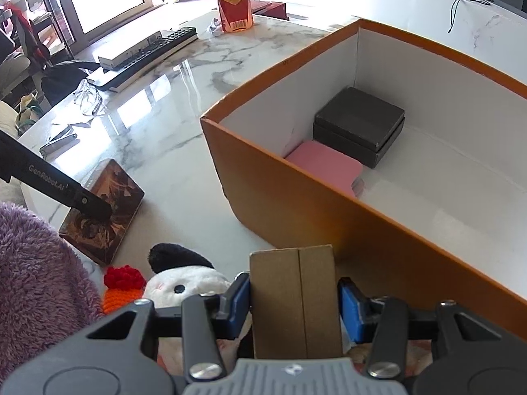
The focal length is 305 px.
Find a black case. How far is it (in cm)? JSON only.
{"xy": [359, 124], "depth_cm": 28.9}
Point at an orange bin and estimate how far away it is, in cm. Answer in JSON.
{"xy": [382, 229], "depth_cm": 13.9}
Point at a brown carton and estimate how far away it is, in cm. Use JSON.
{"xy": [295, 298], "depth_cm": 12.9}
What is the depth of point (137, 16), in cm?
192.3
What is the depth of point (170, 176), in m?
0.31
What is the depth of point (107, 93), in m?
0.43
